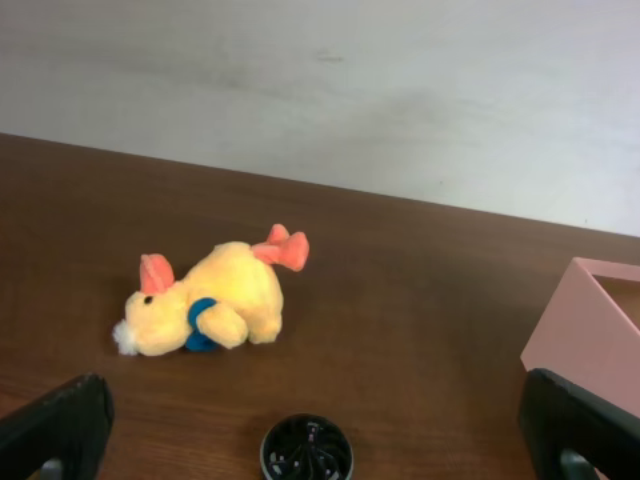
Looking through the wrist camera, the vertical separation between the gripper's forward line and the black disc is five inches down.
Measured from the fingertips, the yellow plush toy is nine inches away.
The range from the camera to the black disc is nine inches.
